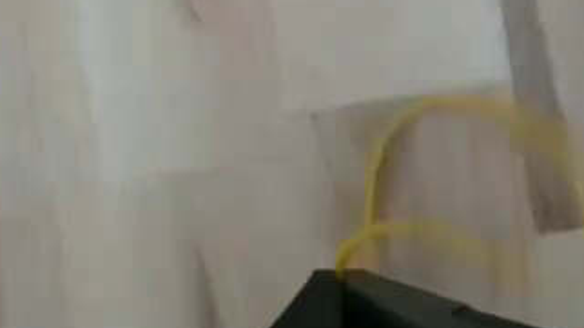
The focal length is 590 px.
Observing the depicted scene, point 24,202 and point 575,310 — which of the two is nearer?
point 575,310

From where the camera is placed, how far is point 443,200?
12.0 cm

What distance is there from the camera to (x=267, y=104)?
5.03 inches

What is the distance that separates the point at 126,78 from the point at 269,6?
0.036 metres

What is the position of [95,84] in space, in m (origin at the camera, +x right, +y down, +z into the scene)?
(-0.045, -0.018, 0.135)

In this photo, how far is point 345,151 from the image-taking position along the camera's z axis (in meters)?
0.124

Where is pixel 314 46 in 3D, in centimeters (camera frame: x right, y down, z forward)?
(0.5, -2.5, 12.6)

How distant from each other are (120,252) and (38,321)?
27mm

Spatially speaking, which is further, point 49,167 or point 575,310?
point 49,167

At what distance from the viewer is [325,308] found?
0.277 feet

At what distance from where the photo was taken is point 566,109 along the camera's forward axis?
0.385ft

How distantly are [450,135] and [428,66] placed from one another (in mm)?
15

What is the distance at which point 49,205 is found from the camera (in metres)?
0.136

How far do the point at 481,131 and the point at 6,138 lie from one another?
108 mm

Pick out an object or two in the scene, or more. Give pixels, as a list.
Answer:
- single pale yellow rubber band [477,173]

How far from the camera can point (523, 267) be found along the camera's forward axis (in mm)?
117

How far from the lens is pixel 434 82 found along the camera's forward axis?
12.2 centimetres
